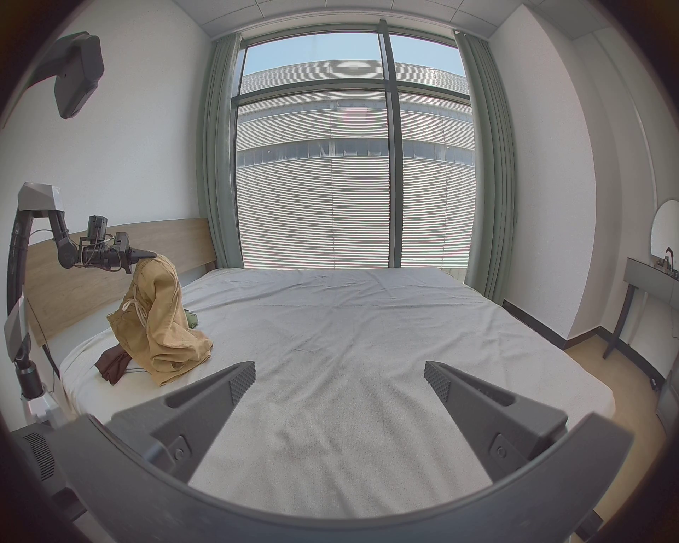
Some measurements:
Question: How far off is the spot at (483,141) from whoever took this picture?
Answer: 107 cm

Question: Does the camera see the spot at (359,164) from a shorter distance than the spot at (376,320)? Yes or no?
Answer: no

Question: please estimate depth for the spot at (254,357)
Answer: 50 cm

Question: distance camera the spot at (233,225)
Answer: 142 cm

Question: depth from camera for the spot at (333,135)
Answer: 135 cm

Question: The spot at (376,320) and the spot at (233,225): distance?
Answer: 141 cm

